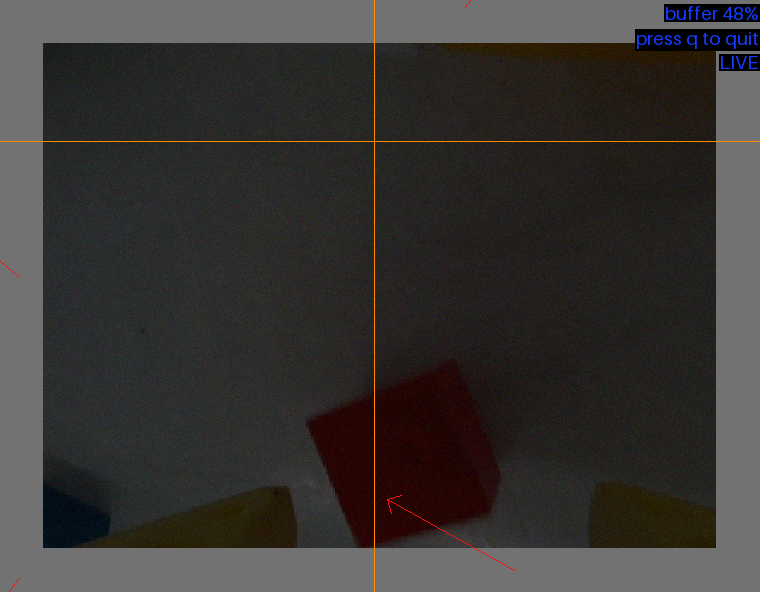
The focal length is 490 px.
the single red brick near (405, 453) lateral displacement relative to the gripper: Left: 0.7 centimetres
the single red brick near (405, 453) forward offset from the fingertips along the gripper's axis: 1.2 centimetres
